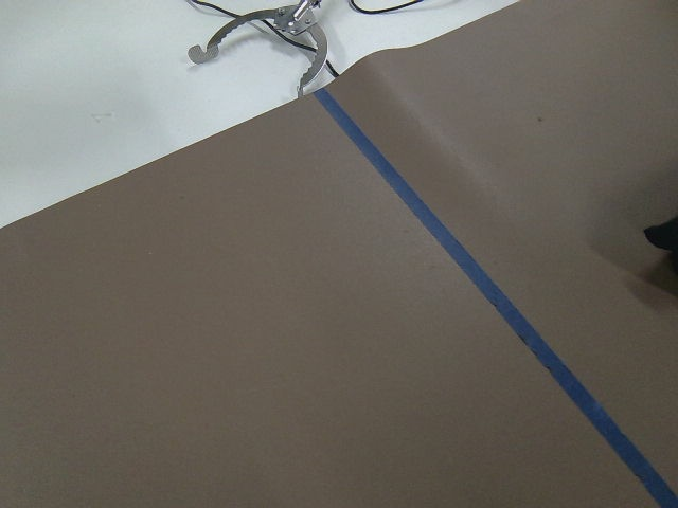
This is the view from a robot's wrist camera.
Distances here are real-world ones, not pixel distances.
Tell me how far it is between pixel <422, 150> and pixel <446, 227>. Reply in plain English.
The segment joining pixel <422, 150> and pixel <446, 227> has a length of 6.6 cm.

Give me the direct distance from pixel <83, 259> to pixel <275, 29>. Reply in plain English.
Pixel <83, 259> and pixel <275, 29> sit about 39.0 cm from each other.

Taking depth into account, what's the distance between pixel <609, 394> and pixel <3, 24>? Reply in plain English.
The straight-line distance between pixel <609, 394> and pixel <3, 24> is 75.9 cm.

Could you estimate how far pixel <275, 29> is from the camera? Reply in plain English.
Looking through the camera, pixel <275, 29> is about 58.3 cm away.

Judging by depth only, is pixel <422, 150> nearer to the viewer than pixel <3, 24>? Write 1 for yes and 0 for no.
1

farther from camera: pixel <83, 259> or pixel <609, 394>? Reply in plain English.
For pixel <83, 259> versus pixel <609, 394>, the deeper object is pixel <83, 259>.

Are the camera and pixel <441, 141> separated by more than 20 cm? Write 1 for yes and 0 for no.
1

